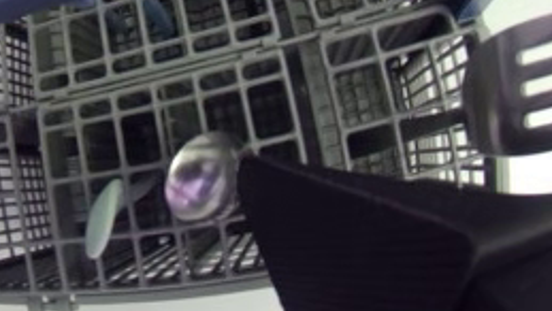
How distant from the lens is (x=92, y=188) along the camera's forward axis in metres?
0.156

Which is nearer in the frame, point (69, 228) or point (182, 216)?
point (182, 216)

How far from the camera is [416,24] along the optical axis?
15.0 cm

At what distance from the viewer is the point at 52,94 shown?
15.3cm

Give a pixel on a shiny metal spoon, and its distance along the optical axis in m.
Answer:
(199, 177), 0.129 m

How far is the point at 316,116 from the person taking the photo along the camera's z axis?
0.151 meters

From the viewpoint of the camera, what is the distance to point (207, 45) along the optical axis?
0.510 ft

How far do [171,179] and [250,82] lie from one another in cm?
4.3

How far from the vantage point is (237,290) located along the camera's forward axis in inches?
6.03

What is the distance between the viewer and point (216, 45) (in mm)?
156

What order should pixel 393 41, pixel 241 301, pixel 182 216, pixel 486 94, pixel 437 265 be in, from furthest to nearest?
pixel 241 301 → pixel 393 41 → pixel 182 216 → pixel 486 94 → pixel 437 265

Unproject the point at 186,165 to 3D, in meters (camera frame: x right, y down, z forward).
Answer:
(-0.023, 0.003, 0.127)

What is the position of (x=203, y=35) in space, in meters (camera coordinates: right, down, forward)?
(-0.023, -0.038, 0.151)

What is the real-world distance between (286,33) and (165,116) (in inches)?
1.88

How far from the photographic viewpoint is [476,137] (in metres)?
0.107

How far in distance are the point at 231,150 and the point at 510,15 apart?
0.709 feet

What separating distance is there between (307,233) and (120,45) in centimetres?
10.8

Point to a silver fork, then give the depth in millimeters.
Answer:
(510, 88), 93 millimeters
